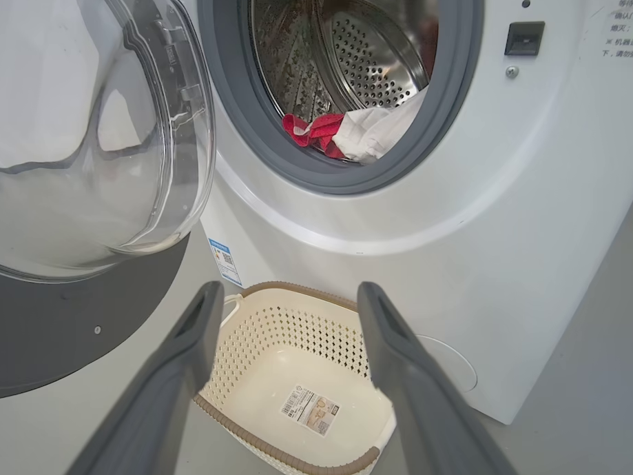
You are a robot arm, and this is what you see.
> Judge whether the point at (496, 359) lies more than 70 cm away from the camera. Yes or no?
no
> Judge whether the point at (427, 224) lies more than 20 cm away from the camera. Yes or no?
yes
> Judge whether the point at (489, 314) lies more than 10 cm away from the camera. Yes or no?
yes
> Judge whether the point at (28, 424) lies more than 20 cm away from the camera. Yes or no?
yes
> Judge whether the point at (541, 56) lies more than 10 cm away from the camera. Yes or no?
yes
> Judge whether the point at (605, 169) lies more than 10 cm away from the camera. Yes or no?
yes
